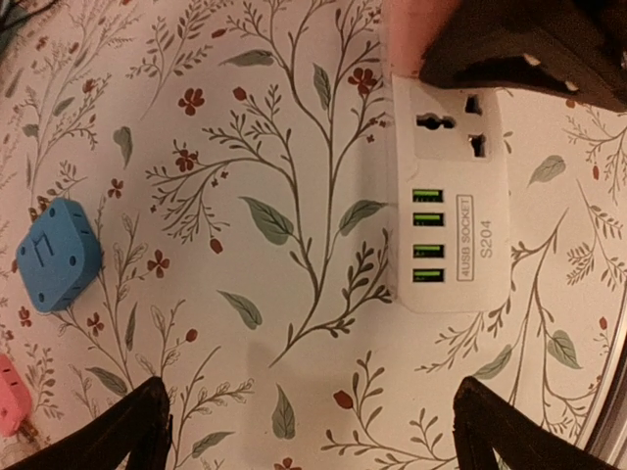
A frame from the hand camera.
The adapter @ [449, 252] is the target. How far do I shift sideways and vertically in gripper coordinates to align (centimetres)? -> right by 5.3 centimetres; up by 2.7 centimetres
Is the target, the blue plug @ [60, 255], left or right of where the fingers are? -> left
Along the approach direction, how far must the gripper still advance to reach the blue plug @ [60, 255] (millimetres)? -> approx. 75 millimetres
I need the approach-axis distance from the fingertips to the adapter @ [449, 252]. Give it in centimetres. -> approx. 4.6 centimetres
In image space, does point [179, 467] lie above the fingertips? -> no
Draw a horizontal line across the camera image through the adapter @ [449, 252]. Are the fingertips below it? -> yes
